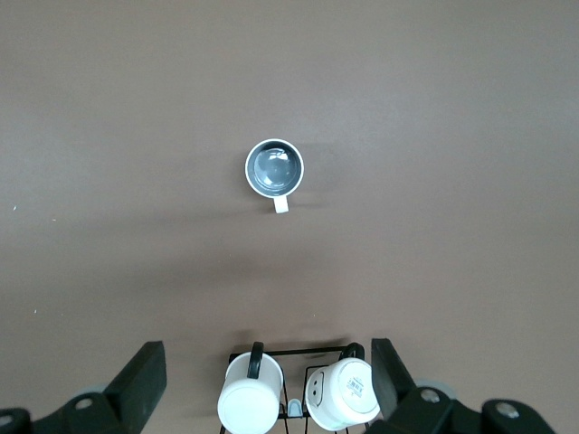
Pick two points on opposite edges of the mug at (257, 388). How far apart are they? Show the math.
True size ≈ 8.2 cm
Endpoints: (224, 384), (279, 392)
Size in pixels = √((279 − 224)² + (392 − 384)²) = 56 px
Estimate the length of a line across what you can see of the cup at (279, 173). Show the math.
True size ≈ 8.8 cm
Endpoints: (253, 147), (295, 189)
Size in pixels = √((295 − 253)² + (189 − 147)²) = 59 px
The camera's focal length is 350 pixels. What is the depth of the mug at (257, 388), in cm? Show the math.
Depth = focal length × true size / size in pixels = 350 × 8.2 / 56 = 51.2 cm
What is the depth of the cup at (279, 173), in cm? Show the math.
Depth = focal length × true size / size in pixels = 350 × 8.8 / 59 = 52.2 cm
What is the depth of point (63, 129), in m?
0.573
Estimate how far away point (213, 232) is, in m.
0.604
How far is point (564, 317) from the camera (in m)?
0.637
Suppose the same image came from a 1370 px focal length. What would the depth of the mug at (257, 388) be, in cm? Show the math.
Depth = focal length × true size / size in pixels = 1370 × 8.2 / 56 = 200.6 cm
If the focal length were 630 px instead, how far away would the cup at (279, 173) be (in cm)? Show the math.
Depth = focal length × true size / size in pixels = 630 × 8.8 / 59 = 94.0 cm
